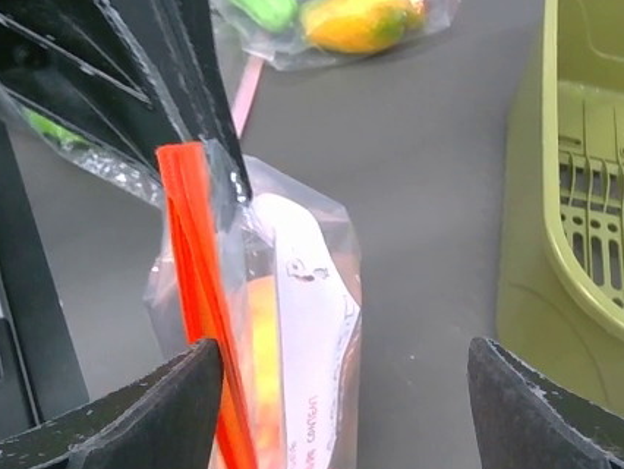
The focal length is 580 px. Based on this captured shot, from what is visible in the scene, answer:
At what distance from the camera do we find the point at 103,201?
1.650ft

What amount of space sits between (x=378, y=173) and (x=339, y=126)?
0.07 meters

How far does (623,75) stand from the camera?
0.56 metres

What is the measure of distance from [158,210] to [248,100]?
14.8cm

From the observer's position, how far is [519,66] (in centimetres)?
62.7

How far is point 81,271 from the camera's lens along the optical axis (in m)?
0.47

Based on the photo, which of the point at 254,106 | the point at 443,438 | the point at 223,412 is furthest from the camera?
the point at 254,106

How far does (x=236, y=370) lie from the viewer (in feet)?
0.50

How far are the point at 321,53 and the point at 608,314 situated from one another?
1.393 feet

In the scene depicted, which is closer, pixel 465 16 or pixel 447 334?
pixel 447 334

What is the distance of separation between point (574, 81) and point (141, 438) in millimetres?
594

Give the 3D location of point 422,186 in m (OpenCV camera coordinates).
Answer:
(0.102, -0.043, 0.526)

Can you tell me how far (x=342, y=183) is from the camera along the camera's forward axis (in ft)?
1.72

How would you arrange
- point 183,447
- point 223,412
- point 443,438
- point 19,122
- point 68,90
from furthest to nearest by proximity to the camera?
point 19,122 → point 443,438 → point 68,90 → point 223,412 → point 183,447

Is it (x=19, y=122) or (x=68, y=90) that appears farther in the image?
(x=19, y=122)

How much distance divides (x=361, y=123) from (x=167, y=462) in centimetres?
49.3

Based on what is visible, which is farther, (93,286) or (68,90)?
(93,286)

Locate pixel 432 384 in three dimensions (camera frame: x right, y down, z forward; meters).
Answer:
(0.091, 0.113, 0.421)

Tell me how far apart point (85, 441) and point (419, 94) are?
0.56 m

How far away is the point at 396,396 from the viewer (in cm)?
41.6

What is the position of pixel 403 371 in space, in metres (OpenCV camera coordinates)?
(0.070, 0.104, 0.426)

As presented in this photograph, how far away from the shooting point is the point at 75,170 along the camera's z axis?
519 millimetres

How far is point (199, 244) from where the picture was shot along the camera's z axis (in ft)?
0.47
